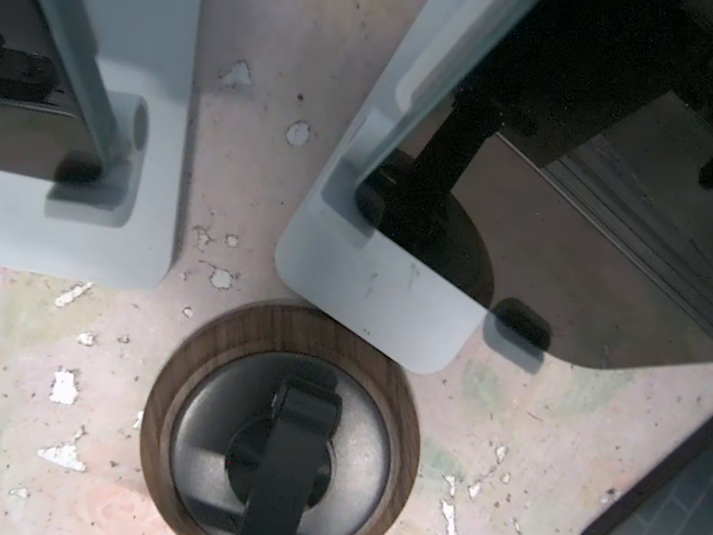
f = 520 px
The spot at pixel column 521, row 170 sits 8.4 cm from the camera.
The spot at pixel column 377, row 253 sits 16.7 cm from the camera.
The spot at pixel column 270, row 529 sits 14.2 cm from the camera.
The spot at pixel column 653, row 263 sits 9.0 cm from the camera.
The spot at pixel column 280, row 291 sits 16.8 cm from the camera.
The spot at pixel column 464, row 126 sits 8.2 cm from the camera.
